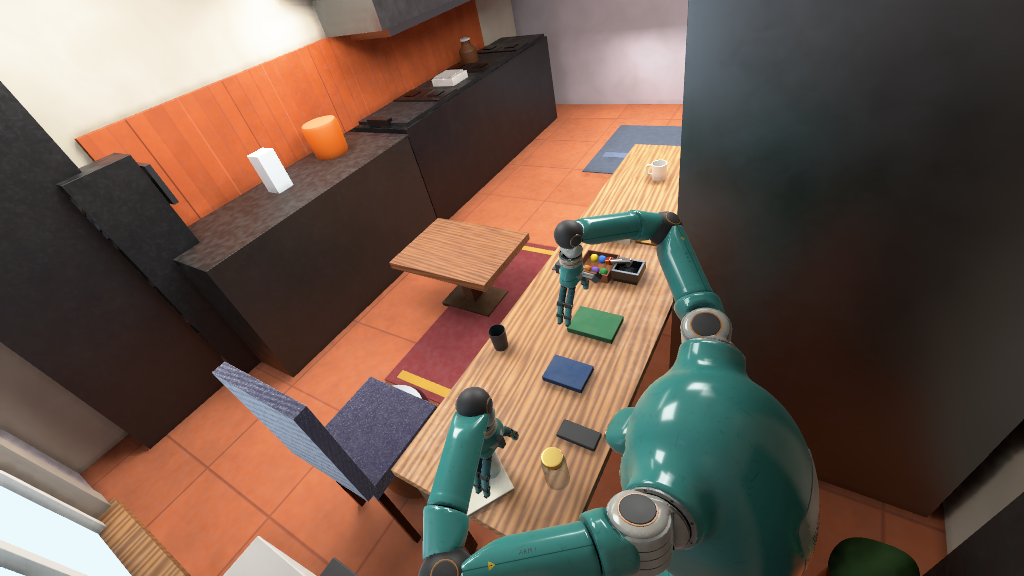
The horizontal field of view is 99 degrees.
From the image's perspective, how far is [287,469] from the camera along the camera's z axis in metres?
2.37

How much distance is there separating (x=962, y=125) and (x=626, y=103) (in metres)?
4.77

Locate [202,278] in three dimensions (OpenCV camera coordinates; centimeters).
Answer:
(-170.0, -5.2, 242.8)

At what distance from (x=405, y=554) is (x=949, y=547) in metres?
2.05

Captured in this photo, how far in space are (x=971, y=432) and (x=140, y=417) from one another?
3.79 metres

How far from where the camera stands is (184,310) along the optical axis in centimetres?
259.3

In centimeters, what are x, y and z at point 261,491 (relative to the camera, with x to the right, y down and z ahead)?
(-130.1, 105.7, 229.6)

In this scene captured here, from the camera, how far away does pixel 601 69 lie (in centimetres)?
516.4

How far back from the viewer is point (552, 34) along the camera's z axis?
5.19 metres

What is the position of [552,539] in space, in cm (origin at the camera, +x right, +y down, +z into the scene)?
(6.4, 40.0, 70.3)

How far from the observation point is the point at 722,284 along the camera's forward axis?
1.44 m

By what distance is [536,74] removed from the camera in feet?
15.71

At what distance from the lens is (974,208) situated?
0.98m

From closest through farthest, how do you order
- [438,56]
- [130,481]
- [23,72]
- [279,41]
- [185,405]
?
[23,72]
[130,481]
[185,405]
[279,41]
[438,56]

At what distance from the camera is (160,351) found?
8.536 ft

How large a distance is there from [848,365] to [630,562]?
115.2 centimetres

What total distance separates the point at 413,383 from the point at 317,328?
849 millimetres

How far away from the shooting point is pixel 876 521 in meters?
1.68

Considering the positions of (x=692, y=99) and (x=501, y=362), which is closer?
(x=692, y=99)

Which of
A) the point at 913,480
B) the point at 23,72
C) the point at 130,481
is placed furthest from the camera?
the point at 130,481

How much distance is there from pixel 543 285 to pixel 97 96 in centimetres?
258.9

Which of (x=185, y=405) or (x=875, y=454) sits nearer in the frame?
(x=875, y=454)

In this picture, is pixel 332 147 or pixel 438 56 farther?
pixel 438 56
